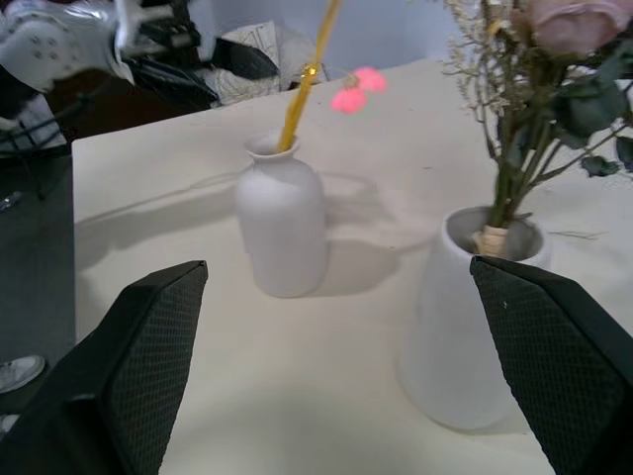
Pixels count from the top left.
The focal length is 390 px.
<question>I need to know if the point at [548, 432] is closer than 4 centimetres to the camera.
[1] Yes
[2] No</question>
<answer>[2]</answer>
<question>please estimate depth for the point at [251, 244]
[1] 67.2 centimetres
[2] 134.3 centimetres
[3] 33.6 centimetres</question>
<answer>[3]</answer>
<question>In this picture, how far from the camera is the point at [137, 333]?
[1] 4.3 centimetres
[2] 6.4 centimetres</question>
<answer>[2]</answer>
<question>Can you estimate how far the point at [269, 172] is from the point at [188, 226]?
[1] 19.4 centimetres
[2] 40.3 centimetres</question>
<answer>[1]</answer>
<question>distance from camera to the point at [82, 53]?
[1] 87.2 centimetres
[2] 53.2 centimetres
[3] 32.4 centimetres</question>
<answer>[3]</answer>
